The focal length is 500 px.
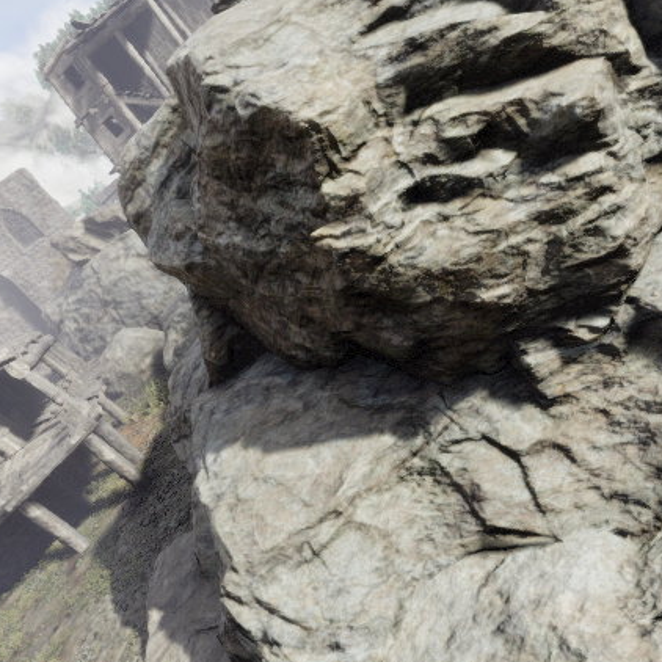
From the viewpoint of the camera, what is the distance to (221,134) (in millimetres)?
4433

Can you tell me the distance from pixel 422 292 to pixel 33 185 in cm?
4052

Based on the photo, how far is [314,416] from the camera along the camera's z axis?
5578 mm

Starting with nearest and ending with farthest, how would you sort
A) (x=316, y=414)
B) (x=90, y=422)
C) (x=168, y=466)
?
(x=316, y=414) < (x=90, y=422) < (x=168, y=466)

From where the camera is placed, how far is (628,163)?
12.8 feet

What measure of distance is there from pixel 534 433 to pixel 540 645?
66.6 inches

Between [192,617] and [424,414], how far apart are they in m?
5.00

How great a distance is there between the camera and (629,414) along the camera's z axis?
163 inches

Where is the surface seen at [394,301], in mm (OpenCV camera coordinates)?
(562, -247, 4377)

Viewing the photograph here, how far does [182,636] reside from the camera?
23.1ft

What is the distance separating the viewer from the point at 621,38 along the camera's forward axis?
392cm

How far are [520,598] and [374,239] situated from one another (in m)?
3.07

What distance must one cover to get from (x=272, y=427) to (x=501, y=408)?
2514 mm

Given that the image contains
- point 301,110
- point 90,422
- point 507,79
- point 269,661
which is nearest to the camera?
point 301,110

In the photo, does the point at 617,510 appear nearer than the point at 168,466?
Yes

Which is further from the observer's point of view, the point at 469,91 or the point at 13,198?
the point at 13,198

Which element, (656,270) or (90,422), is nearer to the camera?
(656,270)

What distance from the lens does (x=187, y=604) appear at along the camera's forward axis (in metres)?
7.79

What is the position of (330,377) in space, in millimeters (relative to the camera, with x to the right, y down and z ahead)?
(0, 543, 5795)

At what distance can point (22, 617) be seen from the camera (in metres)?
12.7

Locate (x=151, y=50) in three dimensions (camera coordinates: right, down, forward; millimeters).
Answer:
(-9760, -15258, 28404)

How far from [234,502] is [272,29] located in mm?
4513

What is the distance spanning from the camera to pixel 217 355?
23.0 ft
